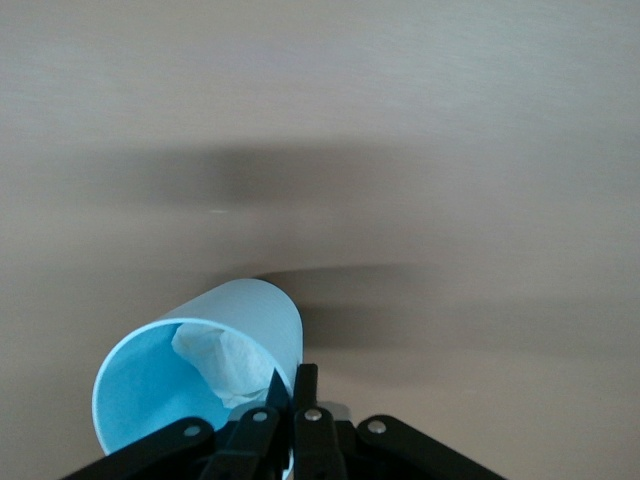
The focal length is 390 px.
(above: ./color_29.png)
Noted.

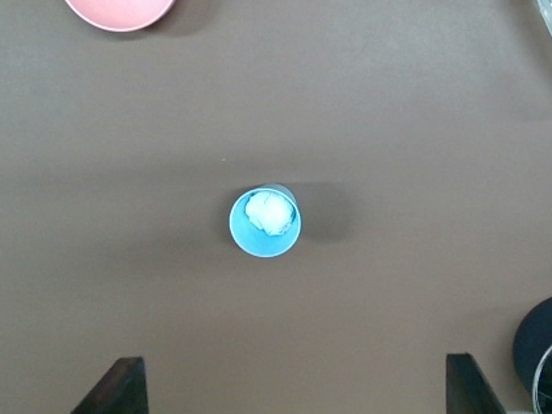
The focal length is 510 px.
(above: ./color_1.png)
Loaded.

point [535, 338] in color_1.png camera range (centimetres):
58.8
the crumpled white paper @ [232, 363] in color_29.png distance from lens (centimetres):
20.1
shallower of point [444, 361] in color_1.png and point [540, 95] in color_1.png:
point [540, 95] in color_1.png
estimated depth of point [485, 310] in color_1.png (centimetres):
63.5
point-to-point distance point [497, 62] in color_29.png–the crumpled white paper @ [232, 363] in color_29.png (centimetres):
19.3
